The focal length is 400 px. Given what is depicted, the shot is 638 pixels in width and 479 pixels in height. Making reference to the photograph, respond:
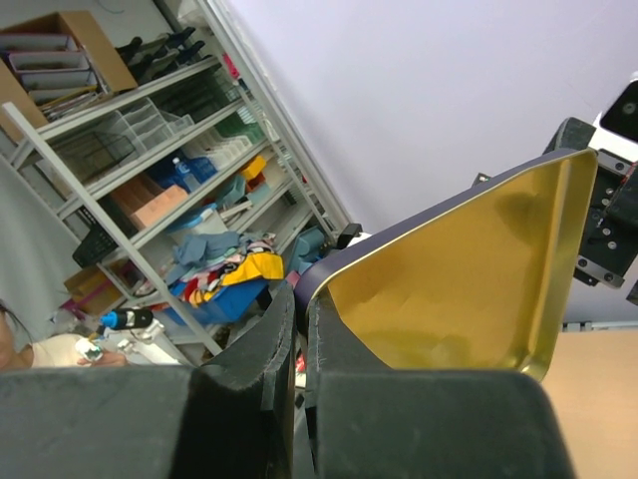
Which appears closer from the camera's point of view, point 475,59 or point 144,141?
point 475,59

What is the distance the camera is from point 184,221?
226.9cm

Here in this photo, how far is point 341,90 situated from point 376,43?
10.6cm

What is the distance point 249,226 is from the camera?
2553 mm

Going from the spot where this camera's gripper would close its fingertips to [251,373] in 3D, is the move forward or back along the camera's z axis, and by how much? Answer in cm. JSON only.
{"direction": "back", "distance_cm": 8.0}

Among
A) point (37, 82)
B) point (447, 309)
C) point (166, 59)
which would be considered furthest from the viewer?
point (166, 59)

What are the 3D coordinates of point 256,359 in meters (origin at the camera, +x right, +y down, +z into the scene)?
(-0.013, 0.023, 0.079)

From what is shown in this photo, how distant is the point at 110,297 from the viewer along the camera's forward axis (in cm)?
218.6

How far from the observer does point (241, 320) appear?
2.35 meters

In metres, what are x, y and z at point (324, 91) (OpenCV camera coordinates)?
(0.007, -0.281, 0.731)

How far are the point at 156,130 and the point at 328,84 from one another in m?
1.74

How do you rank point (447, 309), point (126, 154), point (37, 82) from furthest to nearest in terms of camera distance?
point (126, 154), point (37, 82), point (447, 309)

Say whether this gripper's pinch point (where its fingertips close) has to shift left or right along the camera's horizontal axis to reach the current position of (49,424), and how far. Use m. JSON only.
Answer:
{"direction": "left", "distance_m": 0.016}

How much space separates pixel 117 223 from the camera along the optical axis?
1.95 meters

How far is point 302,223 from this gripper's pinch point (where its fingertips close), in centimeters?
270.3

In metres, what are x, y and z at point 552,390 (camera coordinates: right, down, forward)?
(0.388, 0.247, 0.650)

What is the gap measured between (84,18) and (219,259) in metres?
1.35

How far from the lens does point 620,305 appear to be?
0.70 metres

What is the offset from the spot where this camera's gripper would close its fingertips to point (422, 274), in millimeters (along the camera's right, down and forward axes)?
(50, -5, 26)

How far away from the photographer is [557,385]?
651mm

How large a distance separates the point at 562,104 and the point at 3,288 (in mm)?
2480

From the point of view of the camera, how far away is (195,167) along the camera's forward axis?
7.807ft

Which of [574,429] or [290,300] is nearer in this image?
[290,300]

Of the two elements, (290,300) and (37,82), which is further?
(37,82)

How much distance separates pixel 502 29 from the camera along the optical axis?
0.55 meters

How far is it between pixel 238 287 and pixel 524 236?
6.239ft

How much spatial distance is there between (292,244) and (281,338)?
2.67 m
